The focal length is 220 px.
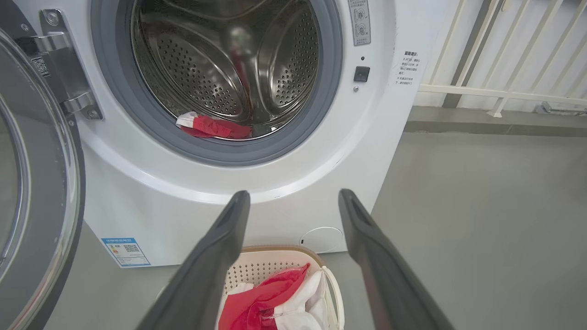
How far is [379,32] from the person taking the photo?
11.92 inches

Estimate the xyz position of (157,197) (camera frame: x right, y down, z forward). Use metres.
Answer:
(-0.253, 0.036, 0.400)

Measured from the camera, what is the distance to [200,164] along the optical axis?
1.292 ft

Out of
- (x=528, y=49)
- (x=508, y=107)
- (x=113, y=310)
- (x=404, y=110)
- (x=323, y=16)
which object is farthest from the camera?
(x=508, y=107)

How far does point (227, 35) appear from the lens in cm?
56.2

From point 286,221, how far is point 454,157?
3.411 ft

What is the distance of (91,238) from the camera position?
0.597 metres

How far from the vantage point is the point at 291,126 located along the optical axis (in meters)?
0.385

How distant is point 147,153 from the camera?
365 mm

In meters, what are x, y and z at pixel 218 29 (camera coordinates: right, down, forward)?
(-0.196, -0.379, 0.551)

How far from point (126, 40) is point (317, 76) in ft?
0.897

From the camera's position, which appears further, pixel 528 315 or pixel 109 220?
pixel 528 315

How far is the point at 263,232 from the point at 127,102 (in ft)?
1.120

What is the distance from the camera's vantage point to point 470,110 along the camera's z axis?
1502 mm

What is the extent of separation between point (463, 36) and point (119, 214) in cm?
171.9

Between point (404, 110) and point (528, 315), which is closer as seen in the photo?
point (404, 110)

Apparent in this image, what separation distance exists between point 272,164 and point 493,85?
1628mm

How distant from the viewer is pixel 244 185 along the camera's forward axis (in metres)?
0.434

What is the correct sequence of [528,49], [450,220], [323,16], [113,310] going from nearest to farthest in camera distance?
[323,16] < [113,310] < [450,220] < [528,49]

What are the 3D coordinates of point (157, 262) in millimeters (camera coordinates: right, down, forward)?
(-325, 198, 514)

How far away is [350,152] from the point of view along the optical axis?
399 millimetres

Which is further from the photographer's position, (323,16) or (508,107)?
(508,107)
